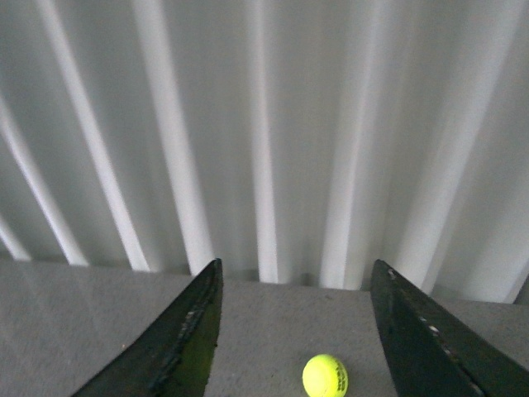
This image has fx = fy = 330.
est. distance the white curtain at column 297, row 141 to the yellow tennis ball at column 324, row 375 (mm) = 340
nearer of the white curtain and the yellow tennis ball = yellow tennis ball
